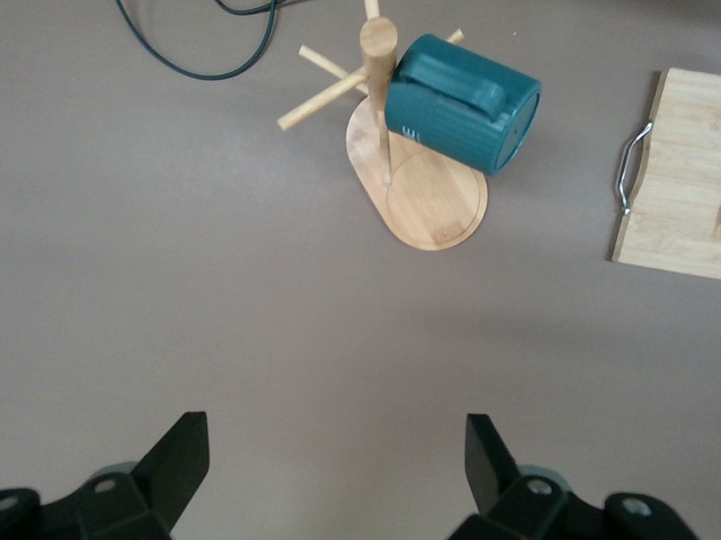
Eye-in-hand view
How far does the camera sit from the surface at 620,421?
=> 0.609 meters
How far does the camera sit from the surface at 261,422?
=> 0.631 meters
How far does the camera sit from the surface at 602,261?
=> 0.575 meters
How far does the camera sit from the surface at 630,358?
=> 0.595 meters
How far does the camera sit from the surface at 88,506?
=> 0.097 meters
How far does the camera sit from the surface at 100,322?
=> 0.618 meters
